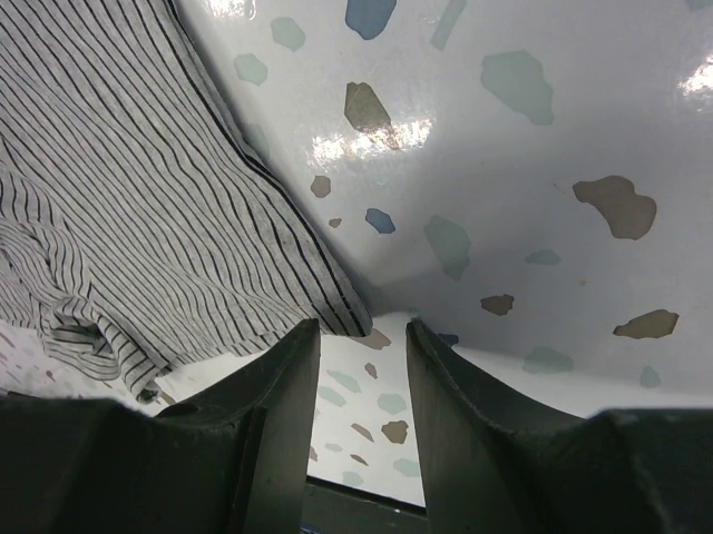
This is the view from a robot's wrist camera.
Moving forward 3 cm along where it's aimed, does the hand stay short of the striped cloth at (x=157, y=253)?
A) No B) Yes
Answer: B) Yes
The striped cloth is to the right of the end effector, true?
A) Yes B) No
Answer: B) No
